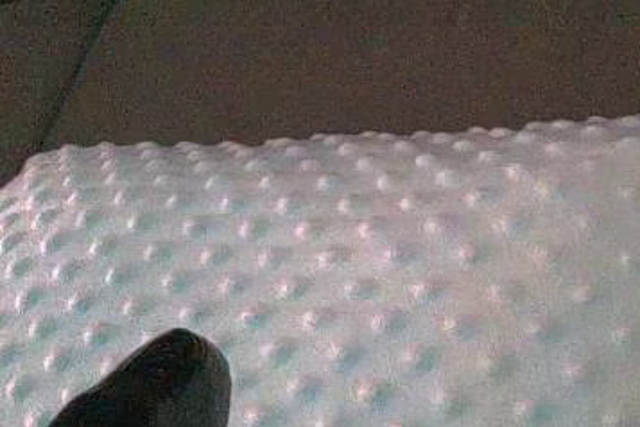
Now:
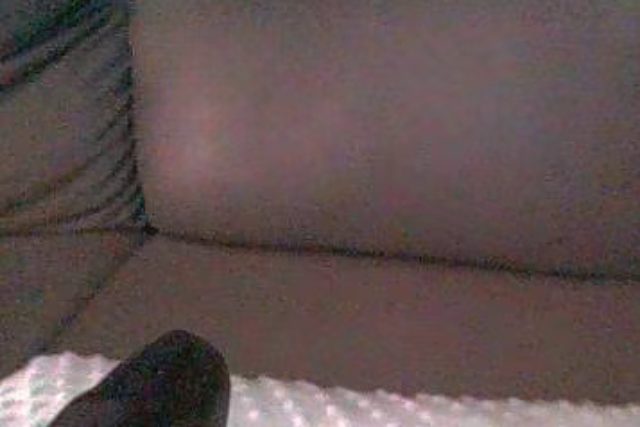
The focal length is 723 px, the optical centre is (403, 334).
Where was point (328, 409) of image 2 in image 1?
[419, 161]
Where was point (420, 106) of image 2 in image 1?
out of view
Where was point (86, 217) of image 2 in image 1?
out of view
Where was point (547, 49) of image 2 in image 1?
out of view
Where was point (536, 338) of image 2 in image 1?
out of view
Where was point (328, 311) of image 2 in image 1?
[369, 41]
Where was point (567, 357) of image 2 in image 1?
out of view
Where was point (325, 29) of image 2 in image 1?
out of view
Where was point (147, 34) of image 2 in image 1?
out of view
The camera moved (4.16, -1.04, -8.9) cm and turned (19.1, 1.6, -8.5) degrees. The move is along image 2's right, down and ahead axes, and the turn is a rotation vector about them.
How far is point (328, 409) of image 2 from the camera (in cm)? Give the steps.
In image 1: (419, 161)
Lens distortion: small
Without the rotation = (419, 161) rotated by (-19.1, -1.6, 8.5) degrees = (406, 407)
Disparity in x = 406 - 328 = 78 px
Pixels from centre = 406 - 403 = 3 px
Depth = (focal length * move right - pixels from centre * move ahead) / disparity = (723 * 4.16 - 3 * (-8.9)) / 78 = (3007.68 - (-26.7)) / 78 = 3034.38 / 78 = 38.9 cm
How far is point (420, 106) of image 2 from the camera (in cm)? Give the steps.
In image 1: out of view, so can't triangulate
Estimated depth ≈ 57.0 cm
